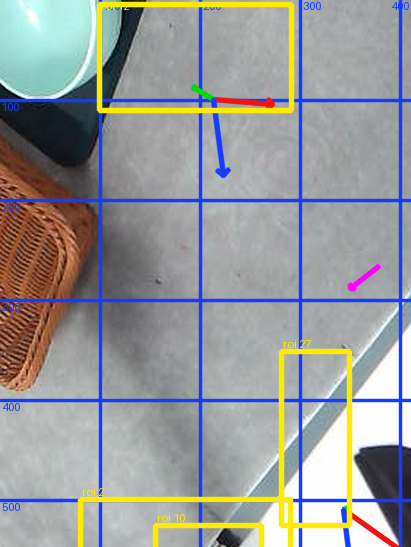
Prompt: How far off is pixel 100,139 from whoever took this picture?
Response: 0.502 metres.

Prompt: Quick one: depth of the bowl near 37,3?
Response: 0.464 metres.

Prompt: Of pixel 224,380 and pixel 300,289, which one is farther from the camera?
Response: Pixel 224,380.

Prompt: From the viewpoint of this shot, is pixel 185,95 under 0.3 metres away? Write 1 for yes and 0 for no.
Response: 0

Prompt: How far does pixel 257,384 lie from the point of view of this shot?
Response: 0.507 metres.

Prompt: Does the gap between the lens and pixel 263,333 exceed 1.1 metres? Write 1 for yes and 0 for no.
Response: 0

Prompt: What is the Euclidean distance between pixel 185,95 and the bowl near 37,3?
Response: 0.132 metres.

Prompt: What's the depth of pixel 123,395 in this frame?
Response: 0.597 metres.

